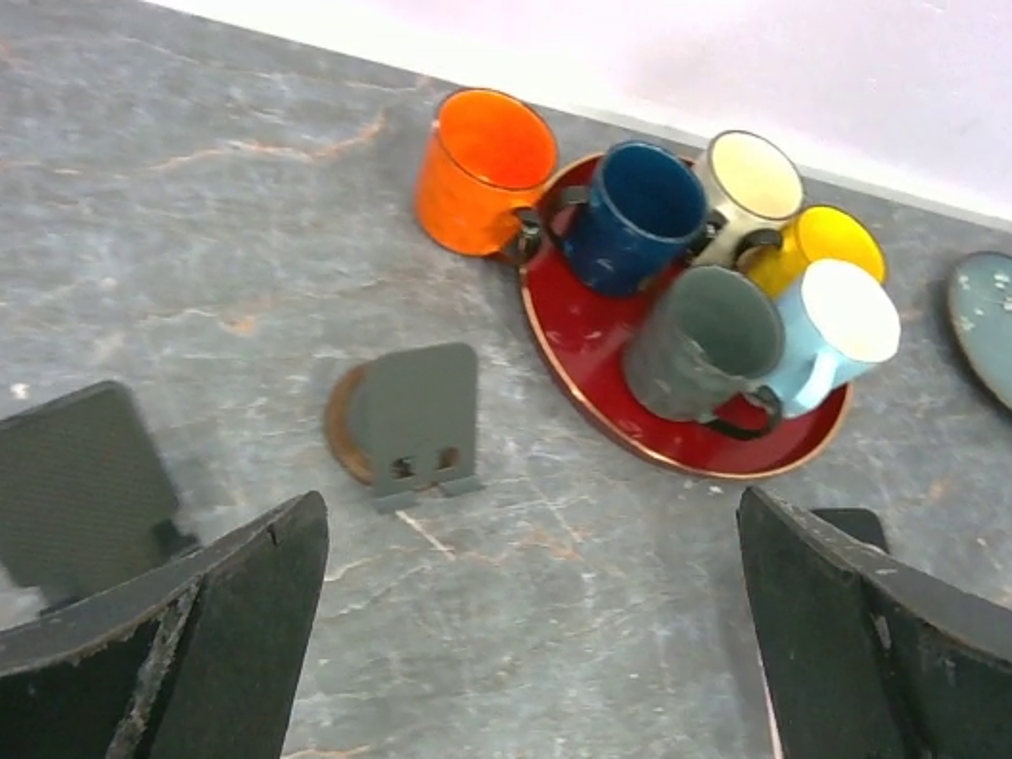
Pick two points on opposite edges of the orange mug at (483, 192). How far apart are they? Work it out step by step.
Real span ≈ 11.3 cm
Opposite edges: (471, 254), (503, 94)
Span in pixels = √((503 - 471)² + (254 - 94)²) = 163 px
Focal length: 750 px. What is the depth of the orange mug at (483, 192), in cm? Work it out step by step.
Distance from the camera = focal length · real span / span in pixels = 750 · 11.3 / 163 = 52.0 cm
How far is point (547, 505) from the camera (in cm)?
50.7
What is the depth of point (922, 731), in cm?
7.8
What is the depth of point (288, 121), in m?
0.559
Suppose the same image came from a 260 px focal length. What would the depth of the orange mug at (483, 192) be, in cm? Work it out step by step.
Distance from the camera = focal length · real span / span in pixels = 260 · 11.3 / 163 = 18.0 cm
